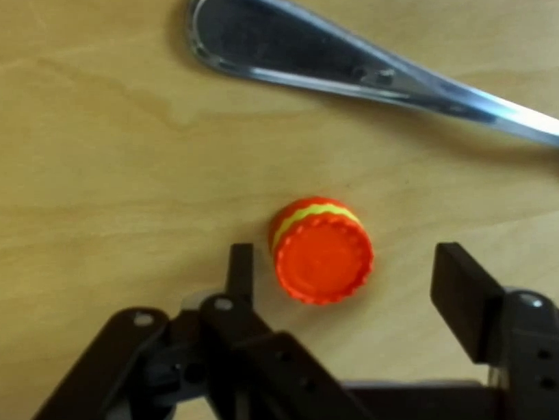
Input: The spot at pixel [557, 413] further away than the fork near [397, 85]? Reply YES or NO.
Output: NO
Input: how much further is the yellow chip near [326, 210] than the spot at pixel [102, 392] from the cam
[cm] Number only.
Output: 6.8
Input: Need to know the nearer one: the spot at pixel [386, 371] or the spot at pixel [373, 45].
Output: spot at pixel [373, 45]
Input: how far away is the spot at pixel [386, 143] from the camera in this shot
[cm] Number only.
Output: 16.2
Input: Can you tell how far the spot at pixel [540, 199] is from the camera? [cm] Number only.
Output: 17.9
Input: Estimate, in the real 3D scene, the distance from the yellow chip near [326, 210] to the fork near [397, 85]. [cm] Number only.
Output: 4.3
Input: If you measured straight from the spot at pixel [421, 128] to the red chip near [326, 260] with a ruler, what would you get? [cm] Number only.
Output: 5.2
